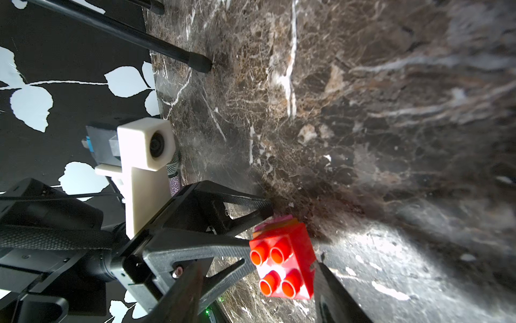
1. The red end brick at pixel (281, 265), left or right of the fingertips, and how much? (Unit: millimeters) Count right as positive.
15
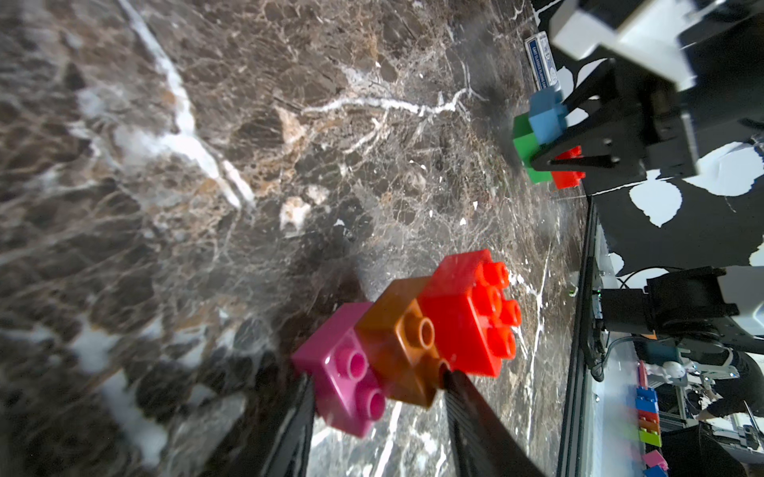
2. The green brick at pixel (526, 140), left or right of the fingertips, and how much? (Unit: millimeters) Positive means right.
144
